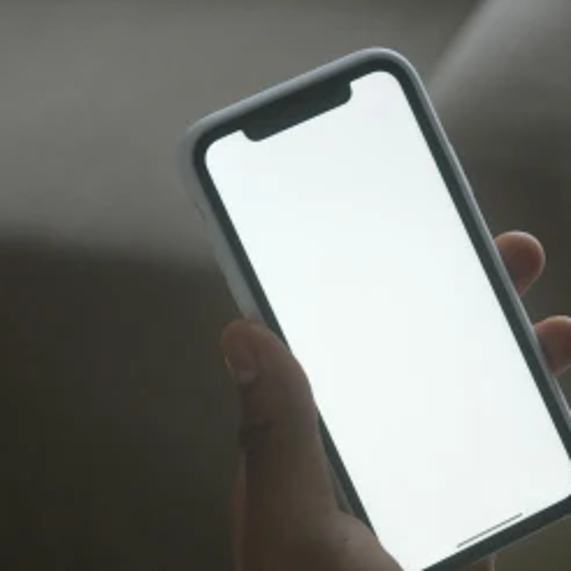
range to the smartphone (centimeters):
87.1
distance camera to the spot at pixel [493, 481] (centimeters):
87.0
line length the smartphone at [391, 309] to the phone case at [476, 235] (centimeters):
3.2
